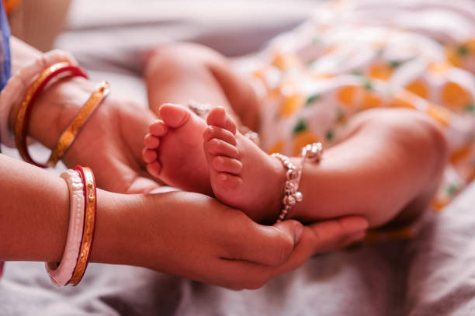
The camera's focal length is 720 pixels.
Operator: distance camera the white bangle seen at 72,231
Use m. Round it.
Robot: It's roughly 0.37 m from the lens.
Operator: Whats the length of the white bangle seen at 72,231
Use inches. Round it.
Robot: Approximately 2 in.
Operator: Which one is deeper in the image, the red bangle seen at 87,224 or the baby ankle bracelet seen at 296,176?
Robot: The farther one is the baby ankle bracelet.
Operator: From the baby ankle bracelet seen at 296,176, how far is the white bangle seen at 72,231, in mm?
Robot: ~143 mm
